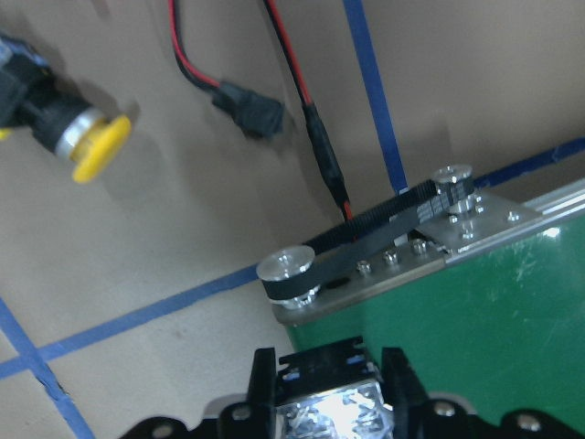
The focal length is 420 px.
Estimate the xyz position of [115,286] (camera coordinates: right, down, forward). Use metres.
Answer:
(-0.103, 0.038, 0.244)

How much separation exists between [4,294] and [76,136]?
10.9 cm

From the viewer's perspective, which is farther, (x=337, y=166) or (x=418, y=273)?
(x=337, y=166)

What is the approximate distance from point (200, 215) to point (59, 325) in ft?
0.341

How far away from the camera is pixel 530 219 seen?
20.5 cm

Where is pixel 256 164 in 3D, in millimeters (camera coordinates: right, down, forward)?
(-22, -32, 238)

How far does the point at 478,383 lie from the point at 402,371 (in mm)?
115

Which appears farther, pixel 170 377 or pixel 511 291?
pixel 170 377

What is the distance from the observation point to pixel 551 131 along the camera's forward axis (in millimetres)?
268

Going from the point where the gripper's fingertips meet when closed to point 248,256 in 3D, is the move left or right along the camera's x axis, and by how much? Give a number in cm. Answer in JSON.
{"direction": "left", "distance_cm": 4.0}

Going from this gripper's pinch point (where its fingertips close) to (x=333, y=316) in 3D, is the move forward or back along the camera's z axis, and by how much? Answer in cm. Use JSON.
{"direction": "forward", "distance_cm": 3.3}

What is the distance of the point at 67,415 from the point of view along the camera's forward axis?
263 mm

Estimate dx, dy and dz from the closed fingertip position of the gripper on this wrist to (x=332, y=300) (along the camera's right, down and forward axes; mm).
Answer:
(4, -21, 32)

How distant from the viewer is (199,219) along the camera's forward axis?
24.1 cm

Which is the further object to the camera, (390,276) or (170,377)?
(170,377)

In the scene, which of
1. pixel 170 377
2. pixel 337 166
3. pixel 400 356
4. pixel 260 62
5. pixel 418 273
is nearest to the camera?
pixel 400 356

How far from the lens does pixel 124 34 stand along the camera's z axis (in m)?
0.207

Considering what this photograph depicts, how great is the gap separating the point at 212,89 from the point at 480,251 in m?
0.154

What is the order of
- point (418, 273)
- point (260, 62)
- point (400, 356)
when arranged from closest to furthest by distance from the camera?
point (400, 356), point (418, 273), point (260, 62)

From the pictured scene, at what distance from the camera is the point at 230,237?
0.248 meters

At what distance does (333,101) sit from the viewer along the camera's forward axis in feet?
0.772

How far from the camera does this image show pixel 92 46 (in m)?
0.206

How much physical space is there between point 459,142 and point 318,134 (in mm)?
90

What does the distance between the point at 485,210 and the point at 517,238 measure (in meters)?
0.028

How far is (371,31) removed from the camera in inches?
8.99

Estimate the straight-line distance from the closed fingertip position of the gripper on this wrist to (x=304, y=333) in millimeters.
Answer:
35

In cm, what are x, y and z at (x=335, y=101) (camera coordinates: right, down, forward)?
(2.2, -6.7, 23.6)
